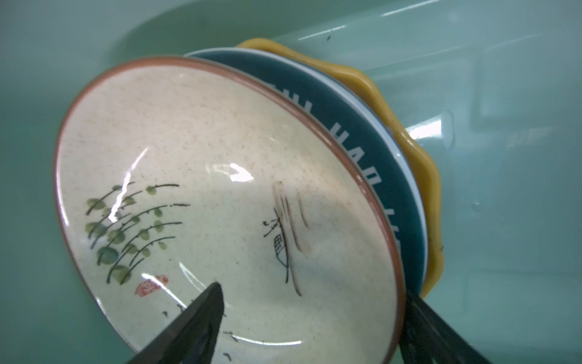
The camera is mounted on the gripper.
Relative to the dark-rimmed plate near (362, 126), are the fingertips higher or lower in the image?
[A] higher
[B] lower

B

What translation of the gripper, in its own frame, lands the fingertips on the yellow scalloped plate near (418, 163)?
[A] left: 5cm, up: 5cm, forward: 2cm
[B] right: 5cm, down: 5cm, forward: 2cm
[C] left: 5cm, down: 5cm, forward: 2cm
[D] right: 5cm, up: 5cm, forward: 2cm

D

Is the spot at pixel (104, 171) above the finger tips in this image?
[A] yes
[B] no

A

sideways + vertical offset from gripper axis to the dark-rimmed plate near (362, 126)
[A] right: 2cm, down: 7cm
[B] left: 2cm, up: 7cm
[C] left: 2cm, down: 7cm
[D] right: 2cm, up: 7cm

D

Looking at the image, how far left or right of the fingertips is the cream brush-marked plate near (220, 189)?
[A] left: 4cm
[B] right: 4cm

A

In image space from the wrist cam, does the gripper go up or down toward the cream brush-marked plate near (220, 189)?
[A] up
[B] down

A

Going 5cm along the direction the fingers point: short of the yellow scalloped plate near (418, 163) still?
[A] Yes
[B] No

B

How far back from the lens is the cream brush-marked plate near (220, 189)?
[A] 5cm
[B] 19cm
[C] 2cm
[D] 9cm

D

